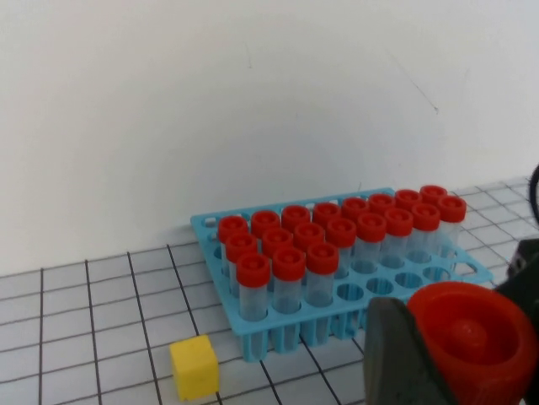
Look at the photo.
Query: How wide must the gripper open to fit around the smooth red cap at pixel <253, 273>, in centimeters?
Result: 2.7 cm
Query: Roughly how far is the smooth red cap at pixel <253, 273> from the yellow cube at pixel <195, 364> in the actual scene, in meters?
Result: 0.104 m
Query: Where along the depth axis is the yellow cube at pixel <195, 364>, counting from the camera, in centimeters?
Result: 45.2 cm
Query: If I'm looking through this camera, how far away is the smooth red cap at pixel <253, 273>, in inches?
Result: 16.5 in
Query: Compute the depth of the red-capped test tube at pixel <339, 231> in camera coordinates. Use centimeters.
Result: 47.5 cm
